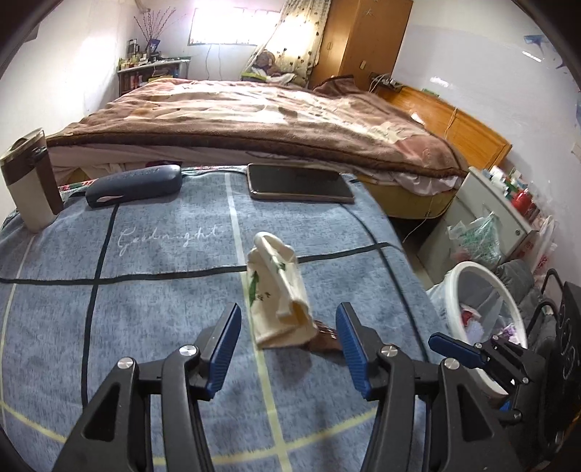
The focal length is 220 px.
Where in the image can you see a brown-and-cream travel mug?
[31,182]

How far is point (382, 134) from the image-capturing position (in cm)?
100.7

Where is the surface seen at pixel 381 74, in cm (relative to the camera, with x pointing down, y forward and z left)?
(-166.3, 148.1, -88.5)

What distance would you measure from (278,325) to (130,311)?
0.420 feet

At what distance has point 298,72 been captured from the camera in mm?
1955

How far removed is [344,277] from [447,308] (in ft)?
0.510

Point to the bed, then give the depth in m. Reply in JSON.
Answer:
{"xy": [254, 120], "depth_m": 0.695}

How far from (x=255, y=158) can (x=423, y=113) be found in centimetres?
149.5

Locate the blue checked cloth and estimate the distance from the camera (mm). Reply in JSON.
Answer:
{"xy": [145, 298], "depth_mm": 163}

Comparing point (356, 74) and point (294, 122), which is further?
point (356, 74)

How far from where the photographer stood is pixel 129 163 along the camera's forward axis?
1.493 feet

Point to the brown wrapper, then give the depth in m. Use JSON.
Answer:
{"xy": [325, 340], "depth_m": 0.166}

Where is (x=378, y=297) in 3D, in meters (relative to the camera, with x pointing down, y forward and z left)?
(0.048, 0.210, -0.092)

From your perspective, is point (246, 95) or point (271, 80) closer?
point (246, 95)

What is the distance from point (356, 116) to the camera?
119.1 centimetres

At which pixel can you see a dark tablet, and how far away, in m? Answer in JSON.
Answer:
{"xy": [300, 183], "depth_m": 0.313}

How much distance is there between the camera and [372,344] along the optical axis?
0.084 metres

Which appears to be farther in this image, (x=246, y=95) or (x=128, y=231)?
(x=246, y=95)

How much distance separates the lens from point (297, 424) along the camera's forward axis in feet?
0.409

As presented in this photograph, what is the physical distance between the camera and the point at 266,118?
74.1 cm

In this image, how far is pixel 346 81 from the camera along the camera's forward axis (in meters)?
1.552

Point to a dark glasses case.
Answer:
(133,185)

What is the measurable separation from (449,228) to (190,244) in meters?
0.991
